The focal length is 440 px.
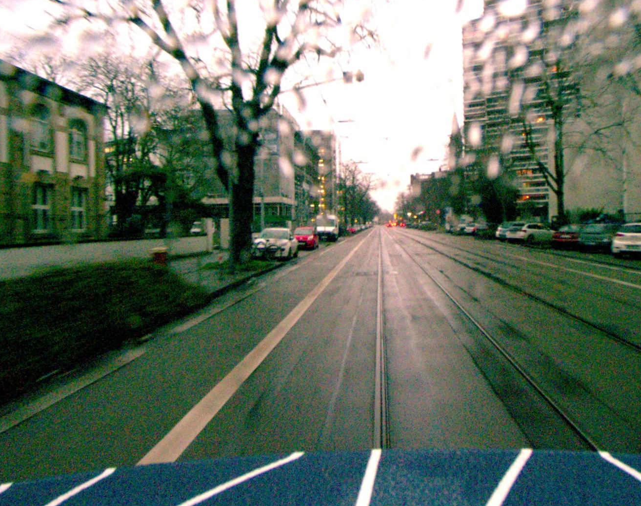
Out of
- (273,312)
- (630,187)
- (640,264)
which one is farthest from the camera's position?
(630,187)

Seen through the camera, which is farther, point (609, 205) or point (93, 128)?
point (609, 205)

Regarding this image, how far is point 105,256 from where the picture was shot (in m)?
15.4

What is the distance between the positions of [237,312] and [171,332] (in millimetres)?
1535

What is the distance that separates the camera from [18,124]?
19.9 metres

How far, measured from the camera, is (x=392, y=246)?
91.3 ft

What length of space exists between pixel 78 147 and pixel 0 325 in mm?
21181

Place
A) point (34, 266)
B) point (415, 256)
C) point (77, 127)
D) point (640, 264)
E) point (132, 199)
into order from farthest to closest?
1. point (132, 199)
2. point (77, 127)
3. point (415, 256)
4. point (640, 264)
5. point (34, 266)

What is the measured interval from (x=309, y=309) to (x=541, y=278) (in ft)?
23.7

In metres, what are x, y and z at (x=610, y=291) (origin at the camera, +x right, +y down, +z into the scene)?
(6.81, 0.91, 9.61)

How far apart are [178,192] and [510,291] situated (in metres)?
24.7

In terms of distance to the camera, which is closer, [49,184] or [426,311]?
[426,311]

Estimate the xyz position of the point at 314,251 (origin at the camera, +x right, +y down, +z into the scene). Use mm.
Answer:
(-114, -120, 27523)

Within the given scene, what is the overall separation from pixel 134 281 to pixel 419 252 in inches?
675

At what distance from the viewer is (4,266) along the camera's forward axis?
38.1 feet

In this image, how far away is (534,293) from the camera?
9.59 meters

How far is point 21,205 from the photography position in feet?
66.1

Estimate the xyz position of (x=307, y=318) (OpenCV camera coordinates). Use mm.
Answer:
(-165, 1183, 8383)

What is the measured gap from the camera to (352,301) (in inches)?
386

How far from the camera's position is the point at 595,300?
868 cm

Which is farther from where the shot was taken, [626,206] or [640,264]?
[626,206]

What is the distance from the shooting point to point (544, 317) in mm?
7257

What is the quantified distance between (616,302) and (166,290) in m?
9.09
